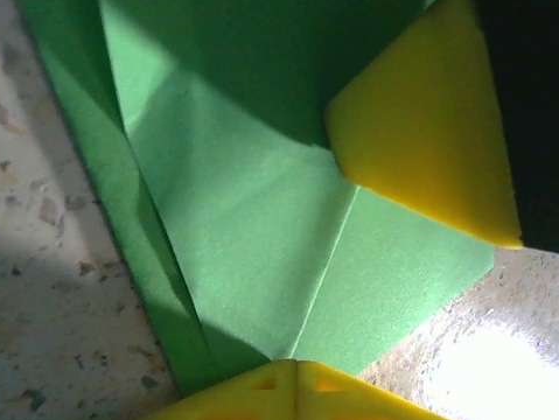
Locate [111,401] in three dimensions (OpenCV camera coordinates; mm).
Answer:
(-27, 31, 73)

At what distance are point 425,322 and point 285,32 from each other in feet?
0.266

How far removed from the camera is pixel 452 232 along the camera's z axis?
11.8cm

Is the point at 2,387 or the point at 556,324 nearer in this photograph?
the point at 2,387

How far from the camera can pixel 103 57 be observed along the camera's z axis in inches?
2.54

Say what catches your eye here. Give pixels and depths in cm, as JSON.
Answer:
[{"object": "folded green paper", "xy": [266, 210], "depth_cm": 8.3}]

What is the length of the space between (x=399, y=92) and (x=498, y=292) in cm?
9.7

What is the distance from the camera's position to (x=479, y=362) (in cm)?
13.7

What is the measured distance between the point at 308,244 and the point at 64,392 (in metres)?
0.049

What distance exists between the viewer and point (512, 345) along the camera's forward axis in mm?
149

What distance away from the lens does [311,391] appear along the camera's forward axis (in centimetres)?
7.6

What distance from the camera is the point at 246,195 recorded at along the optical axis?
8.0cm

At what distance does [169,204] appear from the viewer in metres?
0.072

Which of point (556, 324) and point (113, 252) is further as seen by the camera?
point (556, 324)

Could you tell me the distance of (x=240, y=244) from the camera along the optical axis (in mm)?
81

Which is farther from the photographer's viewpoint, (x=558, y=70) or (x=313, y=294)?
(x=313, y=294)

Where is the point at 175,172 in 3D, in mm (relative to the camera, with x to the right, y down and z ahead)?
(-16, -6, 72)
